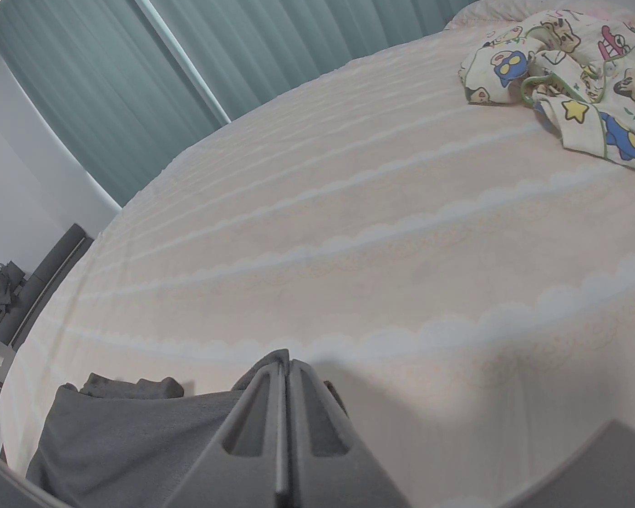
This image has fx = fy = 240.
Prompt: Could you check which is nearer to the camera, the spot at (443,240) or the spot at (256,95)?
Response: The spot at (443,240).

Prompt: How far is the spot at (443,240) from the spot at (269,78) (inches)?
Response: 57.7 in.

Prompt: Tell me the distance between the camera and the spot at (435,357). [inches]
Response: 3.9 in.

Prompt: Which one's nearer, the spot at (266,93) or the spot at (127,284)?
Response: The spot at (127,284).

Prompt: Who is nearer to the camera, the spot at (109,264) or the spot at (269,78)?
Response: The spot at (109,264).

